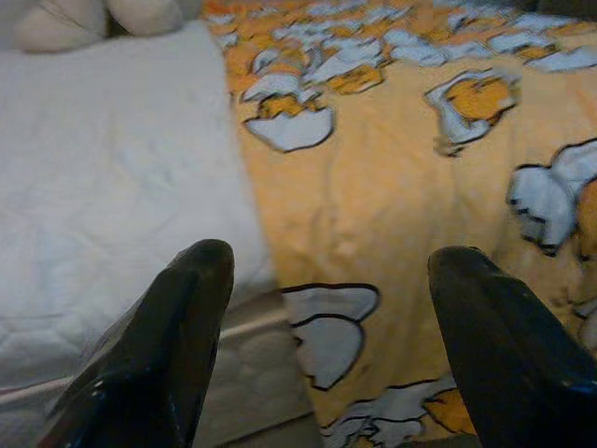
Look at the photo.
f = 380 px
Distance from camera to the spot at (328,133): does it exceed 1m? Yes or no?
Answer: no
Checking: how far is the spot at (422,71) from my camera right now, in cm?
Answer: 68.0cm
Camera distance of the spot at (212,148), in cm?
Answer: 55.3cm
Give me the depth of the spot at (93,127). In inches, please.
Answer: 26.2in
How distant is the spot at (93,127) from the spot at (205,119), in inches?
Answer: 8.2in
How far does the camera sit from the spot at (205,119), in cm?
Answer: 63.2cm
